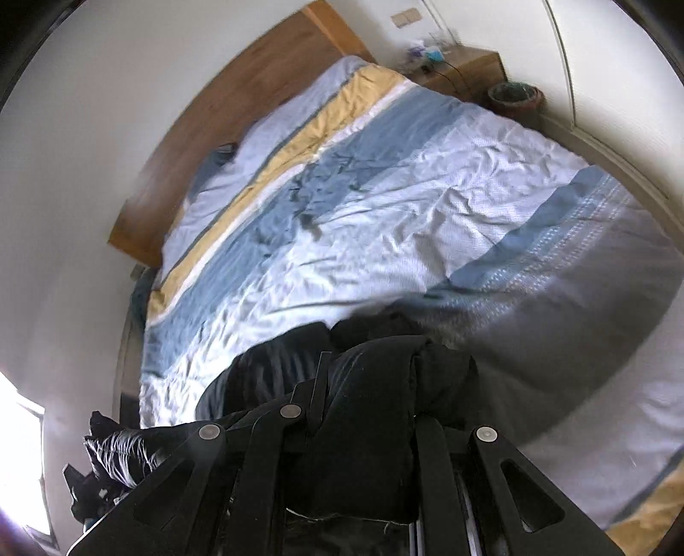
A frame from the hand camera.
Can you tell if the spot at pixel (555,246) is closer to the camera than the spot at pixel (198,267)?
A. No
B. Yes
B
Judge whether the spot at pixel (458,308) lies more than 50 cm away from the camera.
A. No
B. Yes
A
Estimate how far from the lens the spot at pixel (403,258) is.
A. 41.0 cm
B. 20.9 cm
A
